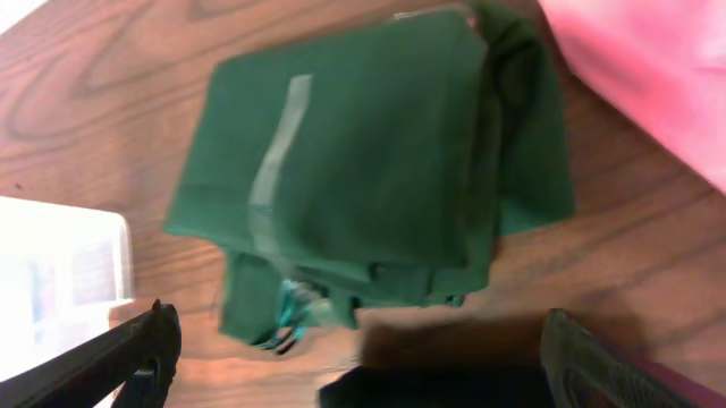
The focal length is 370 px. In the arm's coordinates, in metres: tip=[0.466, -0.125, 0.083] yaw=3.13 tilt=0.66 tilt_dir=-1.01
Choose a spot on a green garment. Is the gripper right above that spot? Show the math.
Green garment: pixel (416, 164)
Going straight down, the gripper lands at: (413, 305)
Gap right in the image ≈ 0.009 m
Gap up in the image ≈ 0.050 m
Image right, in the arm's axes = (cos(yaw), sin(yaw)) = (cos(3.13), sin(3.13)) = (-1.000, 0.012)
Image up, in the arm's axes = (-sin(yaw), cos(yaw)) = (-0.012, -1.000)
Move = gap right × image right + gap up × image up = 0.009 × (-1.000, 0.012) + 0.050 × (-0.012, -1.000) = (-0.010, -0.050) m
Target = tip + move = (0.466, -0.125) + (-0.010, -0.050) = (0.456, -0.175) m
Length of the move = √((-0.010)² + (-0.050)²) = 0.051 m
Lined up (within 0.02 m)? 0.051 ≥ 0.02, so no
